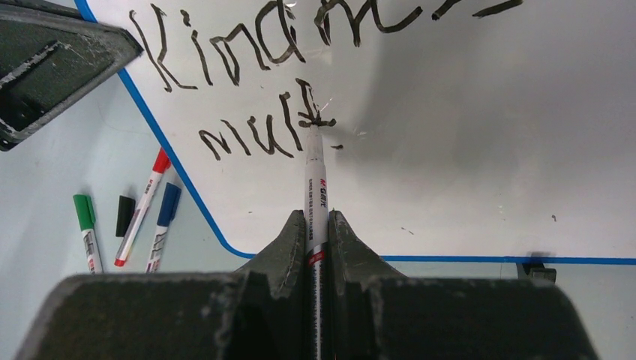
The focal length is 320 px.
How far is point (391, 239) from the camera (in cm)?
21.5
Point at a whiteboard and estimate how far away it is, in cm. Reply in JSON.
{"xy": [475, 108], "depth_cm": 14.8}
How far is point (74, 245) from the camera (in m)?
0.340
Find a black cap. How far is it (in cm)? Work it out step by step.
Location: (127, 202)
Edge pixels: (123, 236), (127, 197)
Size in pixels = √((127 − 123)² + (236 − 197)²) = 39 px
Physical size ≈ 3.9 cm
Depth = focal length × physical size / size in pixels = 320 × 3.9 / 39 = 32.0 cm
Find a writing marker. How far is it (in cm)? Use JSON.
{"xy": [127, 247], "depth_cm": 31.3}
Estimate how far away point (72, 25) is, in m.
0.149
